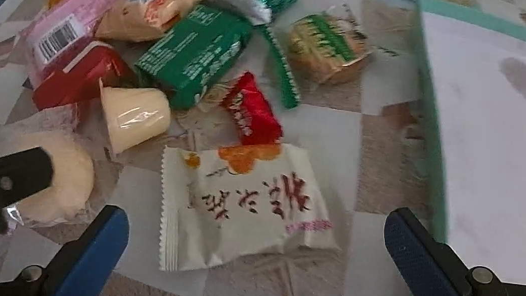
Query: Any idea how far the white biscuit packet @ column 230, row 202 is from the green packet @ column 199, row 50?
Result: Estimated: 9.3 cm.
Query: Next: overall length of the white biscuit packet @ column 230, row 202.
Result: Approximately 7.7 cm.
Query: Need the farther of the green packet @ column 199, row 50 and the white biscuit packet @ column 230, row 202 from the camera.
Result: Farther: the green packet
